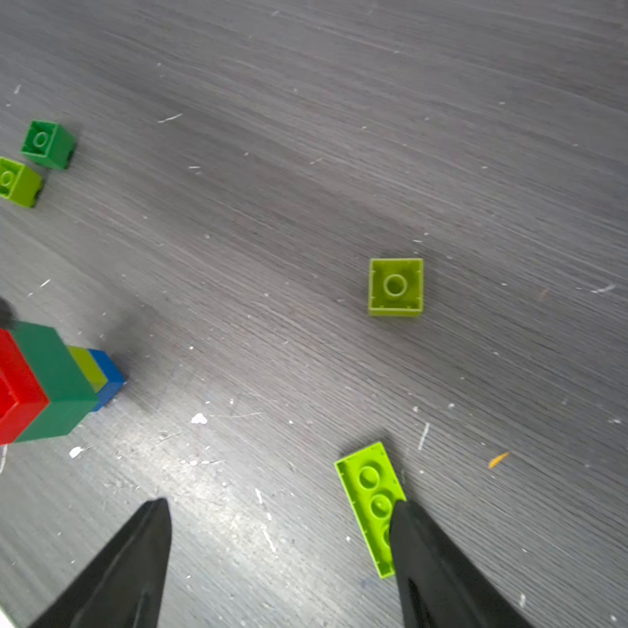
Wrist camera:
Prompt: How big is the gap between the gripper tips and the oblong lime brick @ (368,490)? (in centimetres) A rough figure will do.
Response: 13 cm

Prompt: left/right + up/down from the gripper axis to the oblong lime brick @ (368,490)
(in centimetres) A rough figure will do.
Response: right: 5 cm / down: 9 cm

